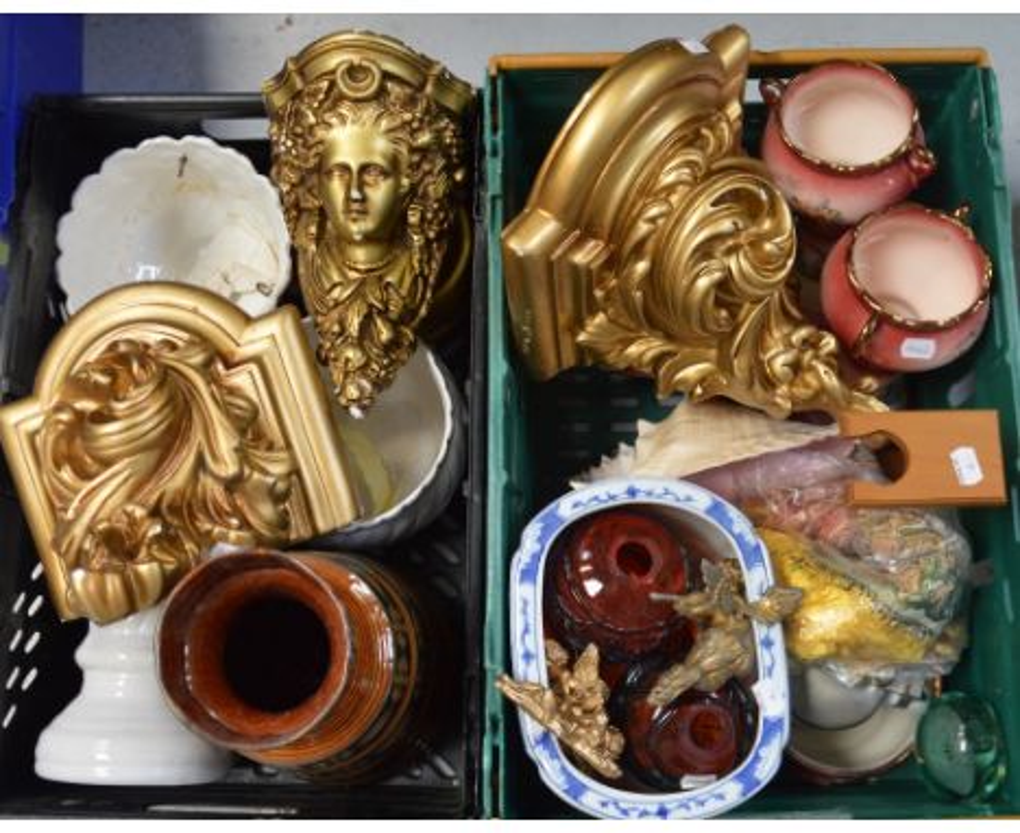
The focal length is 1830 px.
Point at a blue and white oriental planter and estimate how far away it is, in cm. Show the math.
Pixel: (532, 648)
Opposite edges: (611, 483), (689, 814)
Size in pixels = sqrt((689 - 611)**2 + (814 - 483)**2) = 340 px
Real size ~ 23.4 cm
Depth = focal length * real size / size in pixels = 1830 * 23.4 / 340 = 125.9 cm
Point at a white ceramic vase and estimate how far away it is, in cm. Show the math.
Pixel: (123, 718)
Opposite edges: (94, 624), (144, 783)
Size in pixels = sqrt((144 - 94)**2 + (783 - 624)**2) = 167 px
Real size ~ 12.2 cm
Depth = focal length * real size / size in pixels = 1830 * 12.2 / 167 = 133.7 cm
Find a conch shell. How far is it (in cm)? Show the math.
Pixel: (702, 441)
Opposite edges: (572, 483), (835, 426)
Size in pixels = sqrt((835 - 572)**2 + (483 - 426)**2) = 269 px
Real size ~ 20.4 cm
Depth = focal length * real size / size in pixels = 1830 * 20.4 / 269 = 138.8 cm
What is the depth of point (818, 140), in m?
1.42
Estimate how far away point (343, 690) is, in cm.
121.0
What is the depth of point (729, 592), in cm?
125.5
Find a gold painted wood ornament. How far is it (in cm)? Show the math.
Pixel: (670, 245)
Opposite edges: (600, 79), (774, 415)
Size in pixels = sqrt((774 - 600)**2 + (415 - 79)**2) = 378 px
Real size ~ 27.1 cm
Depth = focal length * real size / size in pixels = 1830 * 27.1 / 378 = 131.2 cm
